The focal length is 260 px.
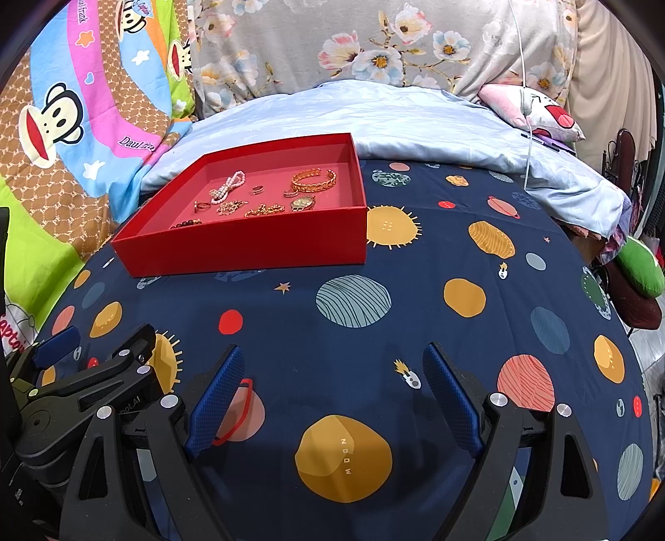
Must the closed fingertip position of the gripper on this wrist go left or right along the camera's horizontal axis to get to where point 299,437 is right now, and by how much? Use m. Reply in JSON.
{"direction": "left", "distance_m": 0.019}

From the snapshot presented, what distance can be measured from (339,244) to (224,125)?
2.250 ft

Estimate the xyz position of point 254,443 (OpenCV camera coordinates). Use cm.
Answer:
(-4.2, 8.6, 11.1)

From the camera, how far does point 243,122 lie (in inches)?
22.96

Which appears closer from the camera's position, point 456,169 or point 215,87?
point 456,169

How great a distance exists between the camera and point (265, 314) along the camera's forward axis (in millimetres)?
172

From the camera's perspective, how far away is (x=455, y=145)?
1.145ft

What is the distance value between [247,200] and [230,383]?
0.26 meters

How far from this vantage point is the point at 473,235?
0.723 feet

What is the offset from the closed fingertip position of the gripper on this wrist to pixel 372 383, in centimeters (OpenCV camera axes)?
(2.0, 2.0, 0.4)

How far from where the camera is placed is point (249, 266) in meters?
0.20

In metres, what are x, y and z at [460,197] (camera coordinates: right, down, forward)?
(0.156, -0.103, 0.279)

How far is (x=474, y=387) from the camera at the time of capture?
0.244 feet

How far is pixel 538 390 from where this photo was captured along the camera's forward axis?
11.1 centimetres

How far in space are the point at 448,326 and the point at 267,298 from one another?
127 millimetres

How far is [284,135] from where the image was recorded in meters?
0.41

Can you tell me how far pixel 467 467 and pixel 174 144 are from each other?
0.80 meters

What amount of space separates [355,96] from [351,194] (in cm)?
77.9

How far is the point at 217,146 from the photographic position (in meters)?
0.41

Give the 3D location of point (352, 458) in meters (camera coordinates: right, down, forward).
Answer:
(0.009, 0.087, 0.104)

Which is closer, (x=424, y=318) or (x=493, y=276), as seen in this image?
(x=424, y=318)

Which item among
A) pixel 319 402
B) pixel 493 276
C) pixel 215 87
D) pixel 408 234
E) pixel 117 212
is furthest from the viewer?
pixel 215 87

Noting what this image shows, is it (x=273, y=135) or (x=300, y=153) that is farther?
(x=273, y=135)

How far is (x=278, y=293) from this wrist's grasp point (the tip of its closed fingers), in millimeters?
74

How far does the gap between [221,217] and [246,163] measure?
13.2 cm

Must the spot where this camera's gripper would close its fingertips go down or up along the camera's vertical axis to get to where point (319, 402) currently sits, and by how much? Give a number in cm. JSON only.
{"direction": "down", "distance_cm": 2.9}

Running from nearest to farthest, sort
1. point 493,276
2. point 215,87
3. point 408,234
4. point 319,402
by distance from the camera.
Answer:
1. point 319,402
2. point 493,276
3. point 408,234
4. point 215,87
